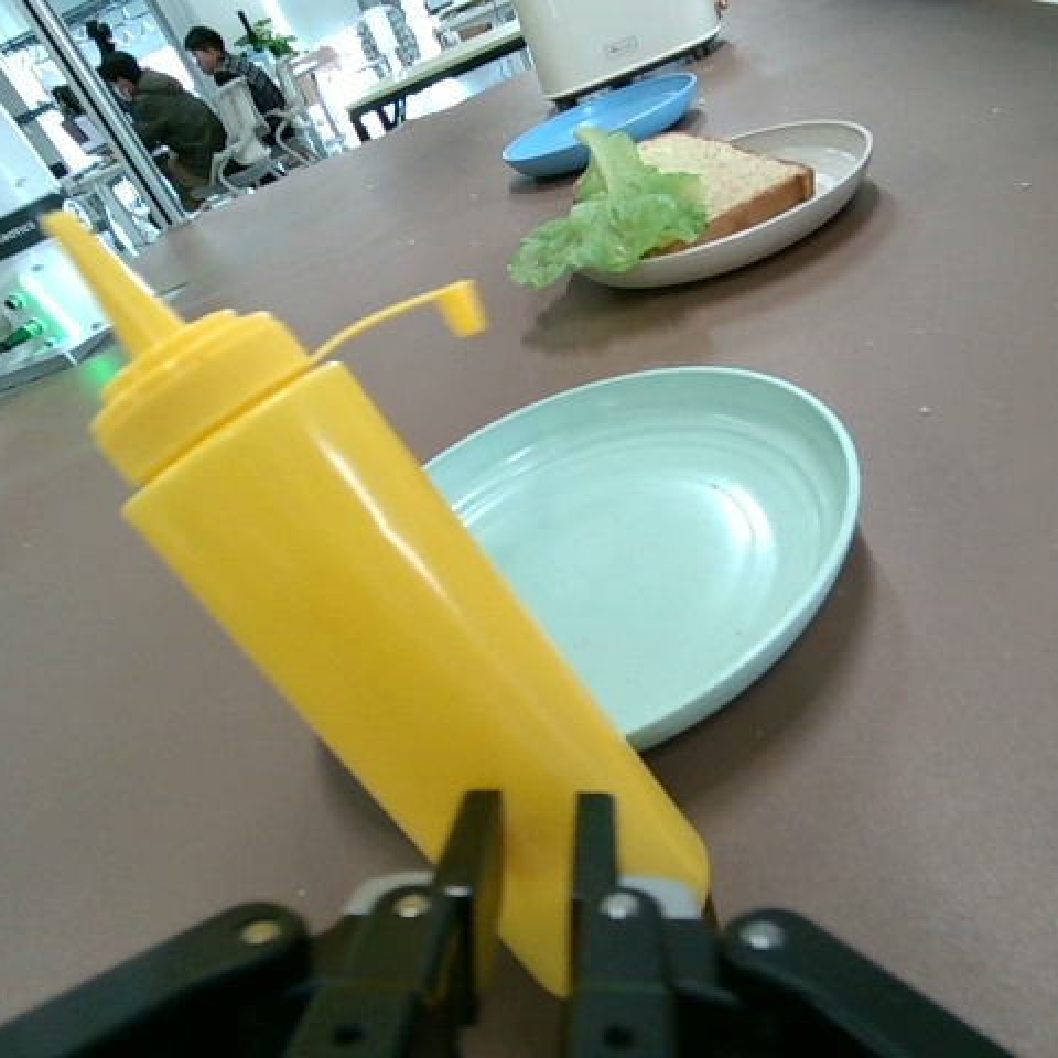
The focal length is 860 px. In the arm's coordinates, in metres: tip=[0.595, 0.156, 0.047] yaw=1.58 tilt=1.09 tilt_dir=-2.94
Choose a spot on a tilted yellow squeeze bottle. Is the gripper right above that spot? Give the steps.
Tilted yellow squeeze bottle: pixel (360, 598)
Spot straight below the gripper: (540, 843)
Gap right in the image ≈ -0.012 m
Gap up in the image ≈ 0.017 m
Image right, in the arm's axes = (cos(yaw), sin(yaw)) = (cos(1.58), sin(1.58)) = (-0.009, 1.000)
Image up, in the arm's axes = (-sin(yaw), cos(yaw)) = (-1.000, -0.009)
Move = gap right · image right + gap up · image up = -0.012 · (-0.009, 1.000) + 0.017 · (-1.000, -0.009) = (-0.017, -0.012) m
New position = tip + move = (0.595, 0.156) + (-0.017, -0.012) = (0.578, 0.144) m
Distance to move = √((-0.017)² + (-0.012)²) = 0.021 m
Lined up (within 0.02 m)? 0.021 ≥ 0.02, so no
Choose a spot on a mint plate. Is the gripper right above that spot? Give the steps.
Mint plate: pixel (660, 530)
Spot straight below the gripper: (540, 843)
Gap right in the image ≈ 0.021 m
Gap up in the image ≈ 0.148 m
Image right, in the arm's axes = (cos(yaw), sin(yaw)) = (cos(1.58), sin(1.58)) = (-0.009, 1.000)
Image up, in the arm's axes = (-sin(yaw), cos(yaw)) = (-1.000, -0.009)
Move = gap right · image right + gap up · image up = 0.021 · (-0.009, 1.000) + 0.148 · (-1.000, -0.009) = (-0.148, 0.020) m
New position = tip + move = (0.595, 0.156) + (-0.148, 0.020) = (0.447, 0.176) m
Distance to move = √((-0.148)² + 0.020²) = 0.149 m
Lined up (within 0.02 m)? 0.149 ≥ 0.02, so no
